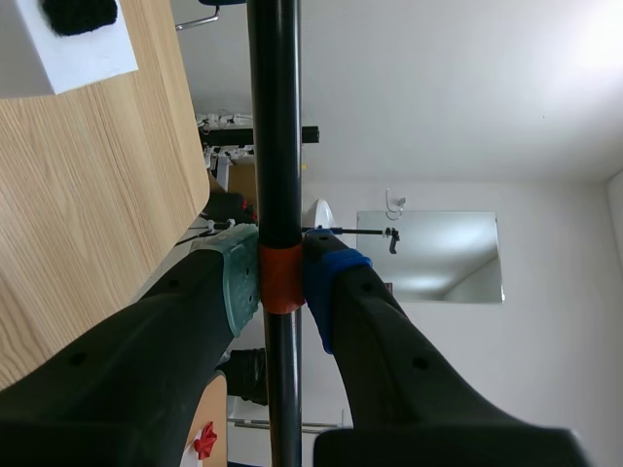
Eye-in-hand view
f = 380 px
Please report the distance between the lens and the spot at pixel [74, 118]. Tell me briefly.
Maybe 0.37 m.

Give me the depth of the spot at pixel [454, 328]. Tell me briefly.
2.42 m from the camera.

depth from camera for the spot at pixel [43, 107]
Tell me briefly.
Estimated at 0.34 m.

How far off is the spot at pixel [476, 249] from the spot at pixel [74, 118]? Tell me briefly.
Roughly 2.53 m in a straight line.

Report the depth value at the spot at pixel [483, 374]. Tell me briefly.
Estimated at 2.32 m.

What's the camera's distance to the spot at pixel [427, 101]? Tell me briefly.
Maybe 1.85 m.

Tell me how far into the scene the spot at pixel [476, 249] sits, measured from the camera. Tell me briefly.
About 2.53 m from the camera.

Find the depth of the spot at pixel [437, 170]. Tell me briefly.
Maybe 2.50 m.

